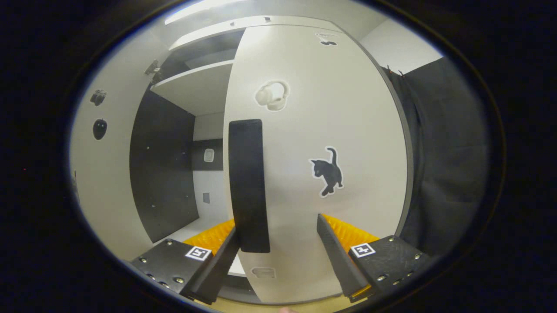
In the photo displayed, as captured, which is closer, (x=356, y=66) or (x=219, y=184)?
(x=356, y=66)

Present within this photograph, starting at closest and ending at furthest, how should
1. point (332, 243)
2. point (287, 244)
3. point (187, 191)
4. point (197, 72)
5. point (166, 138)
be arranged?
point (332, 243), point (287, 244), point (197, 72), point (166, 138), point (187, 191)

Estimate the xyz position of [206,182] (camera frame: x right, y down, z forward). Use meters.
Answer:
(-0.252, 0.090, 0.427)

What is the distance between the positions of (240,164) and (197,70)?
0.284m

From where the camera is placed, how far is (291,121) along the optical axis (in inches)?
5.80

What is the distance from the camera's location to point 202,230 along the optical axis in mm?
324

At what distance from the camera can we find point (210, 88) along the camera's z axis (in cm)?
28.6

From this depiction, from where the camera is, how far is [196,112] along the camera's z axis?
41.8 cm

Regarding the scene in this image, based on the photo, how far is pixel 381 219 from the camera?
0.456 ft

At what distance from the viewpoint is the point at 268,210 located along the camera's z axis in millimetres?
142

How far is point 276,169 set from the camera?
14.4 centimetres

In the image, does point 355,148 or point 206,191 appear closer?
point 355,148

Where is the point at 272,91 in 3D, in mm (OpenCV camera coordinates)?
(-8, -93, 150)

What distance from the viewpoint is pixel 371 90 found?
0.150 metres

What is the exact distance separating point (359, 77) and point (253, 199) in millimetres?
239

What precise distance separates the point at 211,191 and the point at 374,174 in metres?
0.462

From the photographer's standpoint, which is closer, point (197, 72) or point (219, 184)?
point (197, 72)

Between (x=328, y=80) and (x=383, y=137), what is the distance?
11.6 centimetres

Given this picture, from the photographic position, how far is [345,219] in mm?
141

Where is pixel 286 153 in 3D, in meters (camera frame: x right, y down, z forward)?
(0.008, -0.008, 0.145)

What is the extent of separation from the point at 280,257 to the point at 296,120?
19.4 centimetres

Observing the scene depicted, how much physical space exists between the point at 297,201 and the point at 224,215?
0.386 metres

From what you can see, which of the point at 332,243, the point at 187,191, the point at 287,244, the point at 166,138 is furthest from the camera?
the point at 187,191
